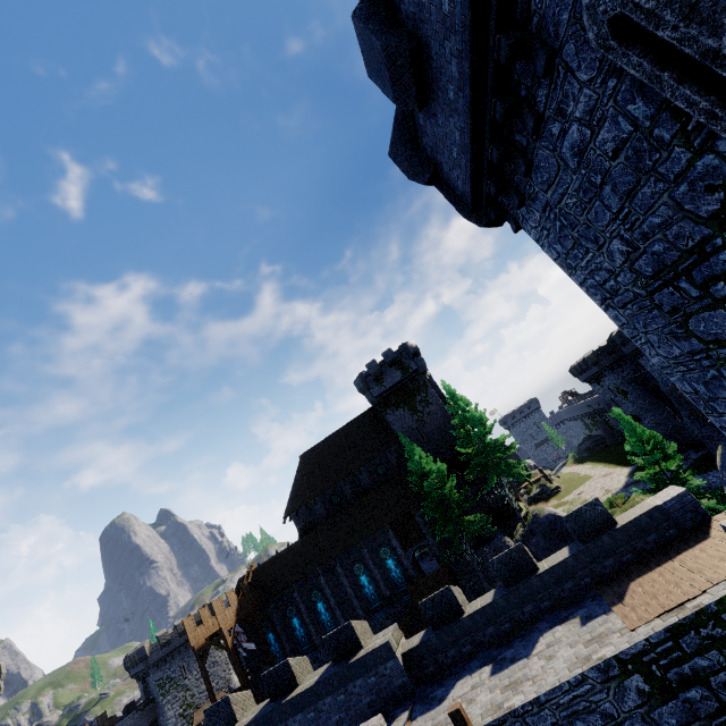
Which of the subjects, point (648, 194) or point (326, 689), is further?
point (326, 689)

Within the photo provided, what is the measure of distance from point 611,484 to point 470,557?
36111mm

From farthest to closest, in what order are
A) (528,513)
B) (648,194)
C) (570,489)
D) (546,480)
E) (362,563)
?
1. (546,480)
2. (570,489)
3. (362,563)
4. (528,513)
5. (648,194)

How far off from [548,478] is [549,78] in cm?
7214

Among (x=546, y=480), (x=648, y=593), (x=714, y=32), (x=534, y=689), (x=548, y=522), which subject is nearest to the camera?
(x=714, y=32)

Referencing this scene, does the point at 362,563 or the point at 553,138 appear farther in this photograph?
the point at 362,563

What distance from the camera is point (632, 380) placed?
53.8 meters

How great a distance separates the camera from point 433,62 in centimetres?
676

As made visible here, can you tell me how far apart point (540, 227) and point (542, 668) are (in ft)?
36.4

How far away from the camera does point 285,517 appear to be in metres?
39.7

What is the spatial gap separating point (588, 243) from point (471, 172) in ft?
9.78

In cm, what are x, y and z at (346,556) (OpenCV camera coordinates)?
(-156, 1840, 3453)

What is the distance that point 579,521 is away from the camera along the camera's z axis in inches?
487

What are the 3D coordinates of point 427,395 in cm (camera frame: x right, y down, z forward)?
(683, 344, 3866)

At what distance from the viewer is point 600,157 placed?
207 inches

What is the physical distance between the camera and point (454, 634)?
12.4 metres

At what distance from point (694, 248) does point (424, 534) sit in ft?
108

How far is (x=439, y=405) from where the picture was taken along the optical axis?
38.1 m

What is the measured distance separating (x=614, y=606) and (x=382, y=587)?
26.8 metres

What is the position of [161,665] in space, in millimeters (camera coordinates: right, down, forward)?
(-29138, 43749, 52531)

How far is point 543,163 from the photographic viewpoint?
6.44m

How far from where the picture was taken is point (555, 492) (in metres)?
63.6
